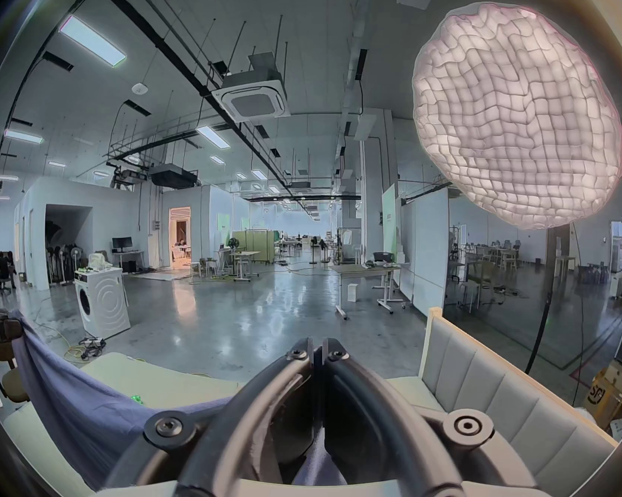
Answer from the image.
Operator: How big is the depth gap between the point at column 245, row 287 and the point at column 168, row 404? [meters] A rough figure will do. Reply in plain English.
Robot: Behind the point at column 168, row 404, at a greater camera distance, sits the point at column 245, row 287, by 4.3 m.
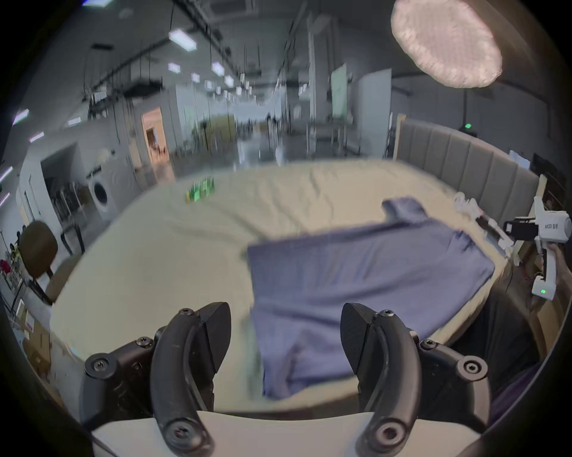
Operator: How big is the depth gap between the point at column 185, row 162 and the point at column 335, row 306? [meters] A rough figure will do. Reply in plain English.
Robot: Behind the point at column 335, row 306, at a greater camera distance, sits the point at column 185, row 162, by 4.0 m.
